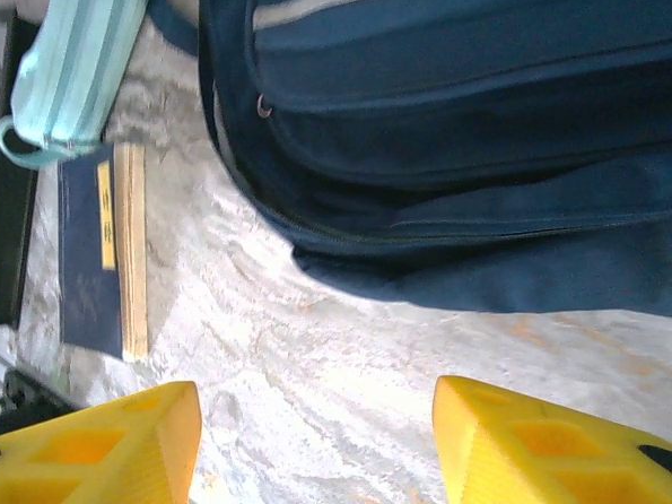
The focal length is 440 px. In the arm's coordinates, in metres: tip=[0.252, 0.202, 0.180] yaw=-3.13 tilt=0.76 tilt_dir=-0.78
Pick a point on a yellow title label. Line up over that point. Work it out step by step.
Yellow title label: pixel (103, 170)
Spot straight below the gripper: (492, 316)
Offset right in the image ≈ -0.316 m
Offset up in the image ≈ 0.117 m
Image right, in the arm's axes = (cos(yaw), sin(yaw)) = (cos(-3.13), sin(-3.13)) = (-1.000, -0.012)
Image up, in the arm's axes = (-sin(yaw), cos(yaw)) = (0.012, -1.000)
Move = offset right × image right + offset up × image up = -0.316 × (-1.000, -0.012) + 0.117 × (0.012, -1.000) = (0.317, -0.113) m
Goal = tip + move = (0.252, 0.202) + (0.317, -0.113) = (0.569, 0.089) m
Length of the move = √(0.317² + (-0.113)²) = 0.337 m
Lined up already (within 0.02 m)? 0.337 ≥ 0.02, so no
